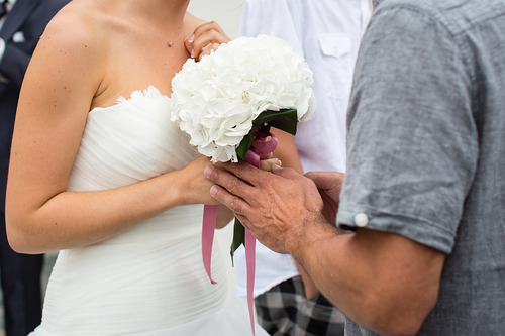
[INFO] the pink ribbon near [210, 221] camera distance (metres): 1.3
[INFO] point [130, 280] depth from viewpoint (metres): 1.3
[INFO] real distance point [451, 287] to the bouquet of white flowers near [240, 112] (metres): 0.4
[INFO] the bouquet of white flowers near [240, 112] z-depth (metres): 1.1
